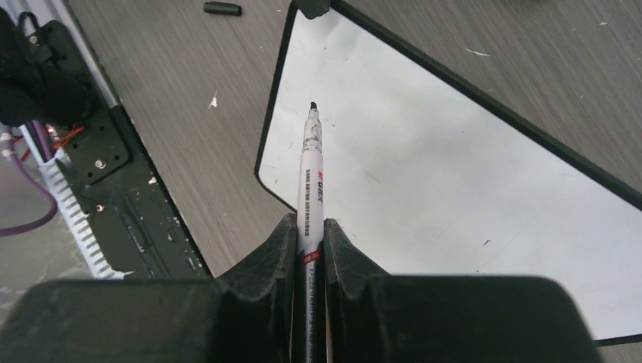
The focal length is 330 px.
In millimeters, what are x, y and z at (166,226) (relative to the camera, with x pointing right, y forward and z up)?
(-177, 384, -48)

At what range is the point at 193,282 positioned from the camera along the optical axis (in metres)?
0.034

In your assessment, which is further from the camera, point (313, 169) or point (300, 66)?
point (300, 66)

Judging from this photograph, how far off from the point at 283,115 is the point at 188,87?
19.0 cm

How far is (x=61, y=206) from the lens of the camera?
399 millimetres

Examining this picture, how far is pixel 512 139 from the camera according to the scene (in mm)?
184

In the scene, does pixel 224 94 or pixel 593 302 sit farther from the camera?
pixel 224 94

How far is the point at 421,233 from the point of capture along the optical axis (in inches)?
10.99

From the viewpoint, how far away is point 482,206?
228 mm

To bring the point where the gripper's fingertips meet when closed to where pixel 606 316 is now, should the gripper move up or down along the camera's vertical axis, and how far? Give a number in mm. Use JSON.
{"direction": "down", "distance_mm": 79}

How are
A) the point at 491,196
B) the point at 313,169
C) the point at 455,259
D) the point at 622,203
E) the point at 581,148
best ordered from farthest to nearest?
the point at 581,148 > the point at 455,259 > the point at 491,196 > the point at 622,203 > the point at 313,169

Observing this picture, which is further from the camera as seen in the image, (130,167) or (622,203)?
(130,167)

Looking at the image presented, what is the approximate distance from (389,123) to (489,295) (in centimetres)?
19.1

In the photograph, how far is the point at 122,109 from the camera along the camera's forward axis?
0.395 metres

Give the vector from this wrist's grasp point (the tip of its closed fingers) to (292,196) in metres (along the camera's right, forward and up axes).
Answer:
(-0.021, 0.177, 0.008)

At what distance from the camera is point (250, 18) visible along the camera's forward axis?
0.375 metres

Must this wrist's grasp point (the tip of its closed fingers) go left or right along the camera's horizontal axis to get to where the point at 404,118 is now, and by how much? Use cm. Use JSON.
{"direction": "right", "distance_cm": 5.8}

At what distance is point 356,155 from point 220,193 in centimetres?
19.2

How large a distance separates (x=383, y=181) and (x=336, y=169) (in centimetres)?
4.0

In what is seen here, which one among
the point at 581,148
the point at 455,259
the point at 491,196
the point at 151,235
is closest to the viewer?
the point at 491,196

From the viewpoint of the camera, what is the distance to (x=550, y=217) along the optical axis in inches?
8.20

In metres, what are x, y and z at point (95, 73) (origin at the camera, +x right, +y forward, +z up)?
(-0.270, 0.395, 0.137)

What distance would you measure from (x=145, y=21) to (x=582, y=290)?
509 mm

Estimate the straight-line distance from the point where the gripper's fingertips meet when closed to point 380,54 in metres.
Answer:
0.106

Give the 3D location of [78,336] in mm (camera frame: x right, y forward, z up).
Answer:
(-23, 31, -14)

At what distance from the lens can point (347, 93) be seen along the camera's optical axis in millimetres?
212

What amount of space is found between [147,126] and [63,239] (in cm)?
17.4
